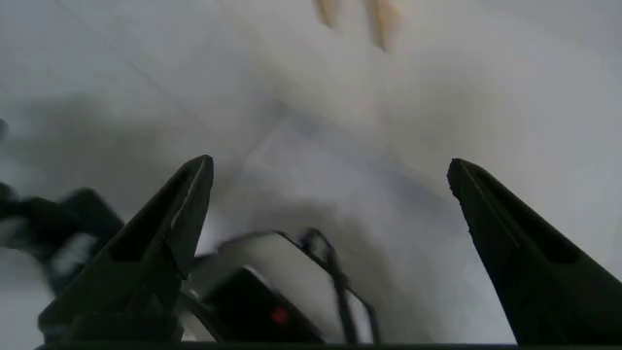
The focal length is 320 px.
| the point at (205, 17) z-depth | 26.3 in |
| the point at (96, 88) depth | 23.9 in |
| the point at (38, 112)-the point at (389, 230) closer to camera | The point at (38, 112) |
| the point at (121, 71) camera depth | 24.4 in |
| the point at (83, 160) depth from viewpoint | 26.2 in |
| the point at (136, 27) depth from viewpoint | 23.6 in |
